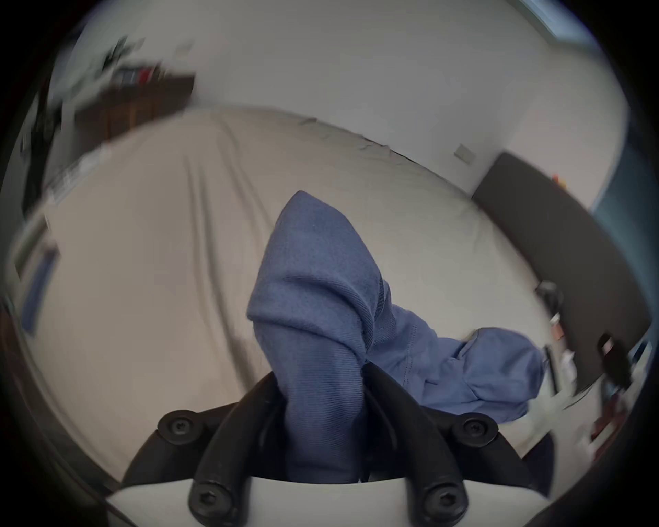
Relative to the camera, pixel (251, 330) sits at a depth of 17.6 centimetres.
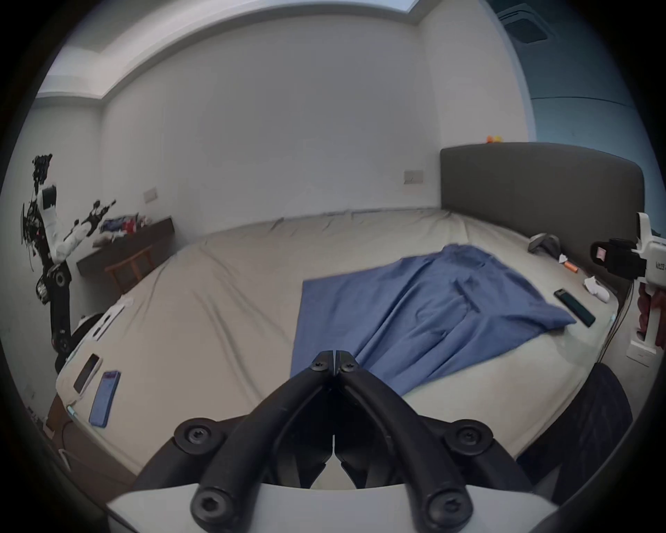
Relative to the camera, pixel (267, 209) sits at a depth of 135.2 centimetres.
